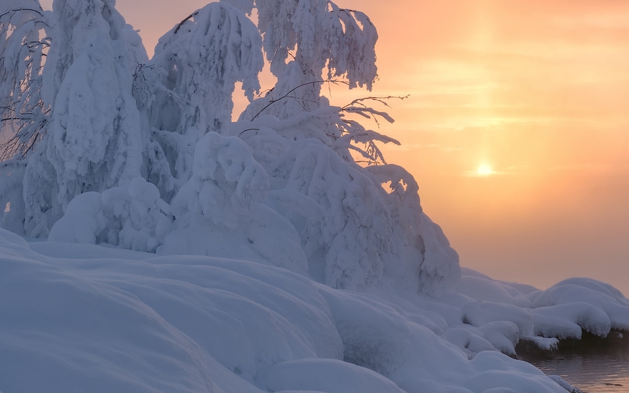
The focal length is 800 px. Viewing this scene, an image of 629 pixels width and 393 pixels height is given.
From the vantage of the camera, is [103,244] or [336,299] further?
[103,244]

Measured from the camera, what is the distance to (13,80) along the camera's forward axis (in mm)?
19934

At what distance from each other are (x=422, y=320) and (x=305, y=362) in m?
8.49

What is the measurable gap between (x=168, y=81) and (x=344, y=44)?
7579 millimetres

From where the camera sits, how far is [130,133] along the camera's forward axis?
1789 cm

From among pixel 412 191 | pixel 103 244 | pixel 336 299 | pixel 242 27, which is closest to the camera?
pixel 336 299

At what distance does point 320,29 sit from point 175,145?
8371 millimetres

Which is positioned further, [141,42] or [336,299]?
[141,42]

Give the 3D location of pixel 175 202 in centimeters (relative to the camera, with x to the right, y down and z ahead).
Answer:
(-292, 12, 1676)

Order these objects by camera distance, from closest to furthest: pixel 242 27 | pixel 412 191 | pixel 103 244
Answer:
pixel 103 244 → pixel 242 27 → pixel 412 191

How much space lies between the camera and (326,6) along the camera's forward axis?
86.3 feet

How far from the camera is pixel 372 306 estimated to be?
46.2 feet

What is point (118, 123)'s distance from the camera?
17930mm

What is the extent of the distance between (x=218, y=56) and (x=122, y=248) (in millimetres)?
6011

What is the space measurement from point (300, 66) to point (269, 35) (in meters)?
1.47

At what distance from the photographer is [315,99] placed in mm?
27238

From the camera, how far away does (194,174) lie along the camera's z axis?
16.4 m

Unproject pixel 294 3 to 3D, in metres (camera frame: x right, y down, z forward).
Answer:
(-0.65, -6.34, 26.26)

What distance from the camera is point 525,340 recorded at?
22.7 metres

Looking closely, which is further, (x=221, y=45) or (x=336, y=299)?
(x=221, y=45)

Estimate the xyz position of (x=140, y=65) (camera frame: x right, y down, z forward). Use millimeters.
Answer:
(-4160, -3140, 18978)

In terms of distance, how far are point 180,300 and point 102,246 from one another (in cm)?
452

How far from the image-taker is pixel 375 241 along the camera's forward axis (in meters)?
20.9
